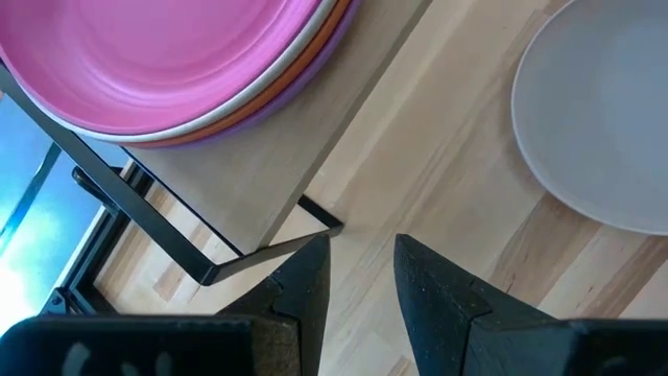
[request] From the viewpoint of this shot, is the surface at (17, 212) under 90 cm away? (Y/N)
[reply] Y
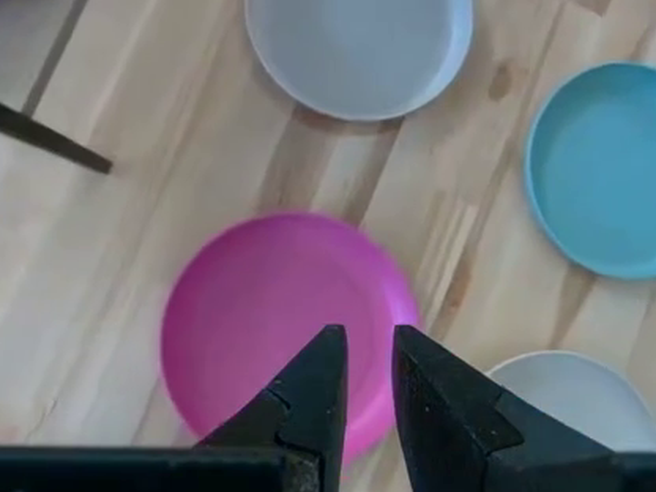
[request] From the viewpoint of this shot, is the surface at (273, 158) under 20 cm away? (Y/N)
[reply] N
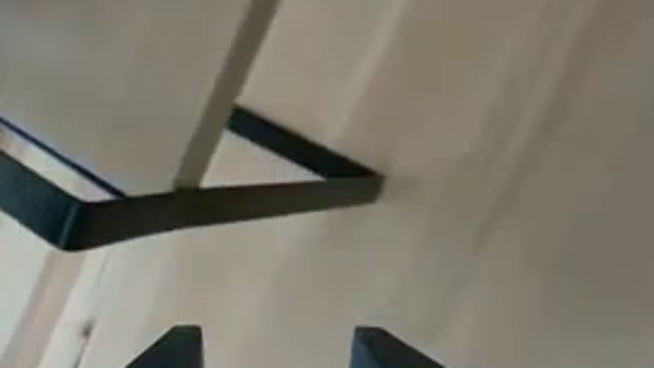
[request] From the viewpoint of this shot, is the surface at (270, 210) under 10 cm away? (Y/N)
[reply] N
